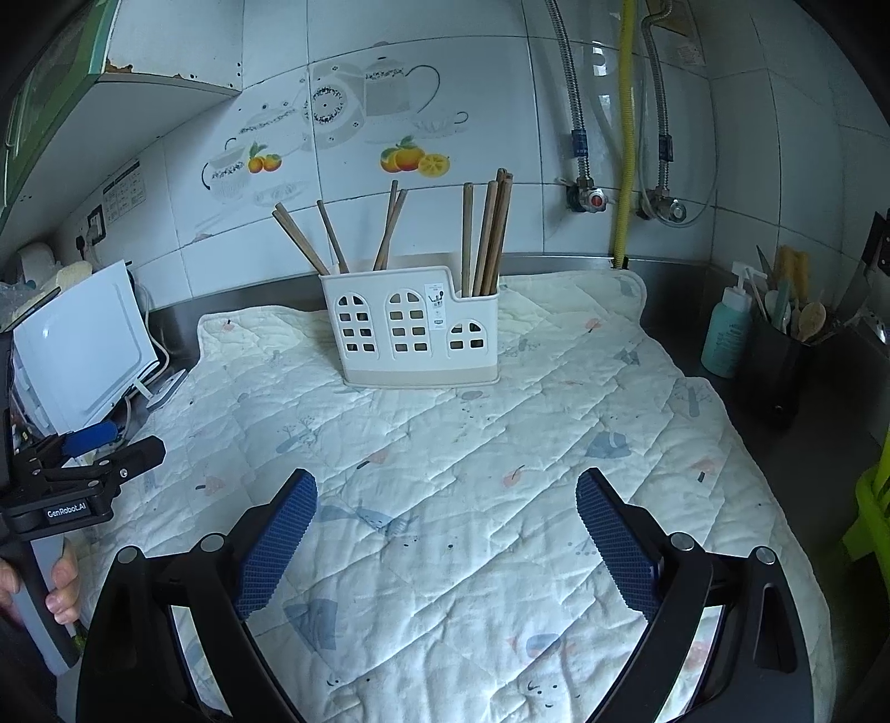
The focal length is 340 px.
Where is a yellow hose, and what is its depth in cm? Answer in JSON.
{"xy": [632, 149], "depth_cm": 34.8}
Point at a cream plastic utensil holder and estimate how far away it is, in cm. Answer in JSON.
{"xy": [403, 330], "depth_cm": 36.5}
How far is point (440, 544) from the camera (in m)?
0.22
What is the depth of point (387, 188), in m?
0.44
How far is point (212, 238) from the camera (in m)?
0.48
